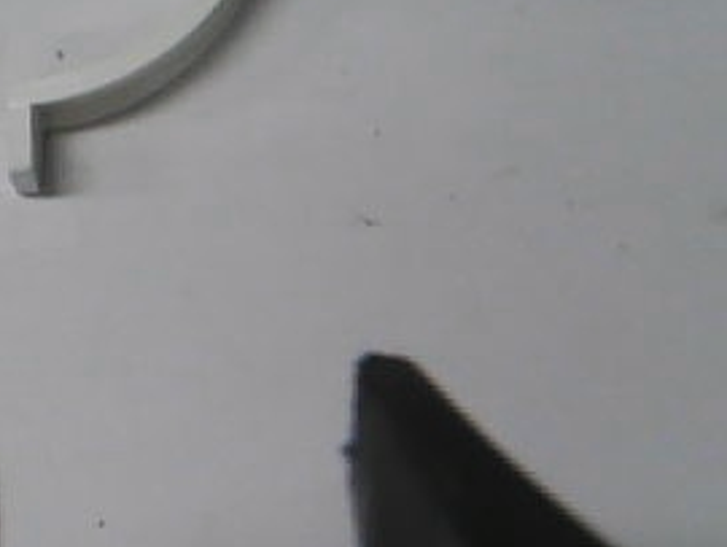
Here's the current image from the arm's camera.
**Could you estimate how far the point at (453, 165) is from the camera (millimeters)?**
312 mm

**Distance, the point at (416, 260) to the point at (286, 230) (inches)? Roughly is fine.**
1 in

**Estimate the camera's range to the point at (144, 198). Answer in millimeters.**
304 mm

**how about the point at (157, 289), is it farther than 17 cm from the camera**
Yep

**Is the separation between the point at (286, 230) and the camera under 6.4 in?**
Nope

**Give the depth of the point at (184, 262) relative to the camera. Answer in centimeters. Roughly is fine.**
30 cm

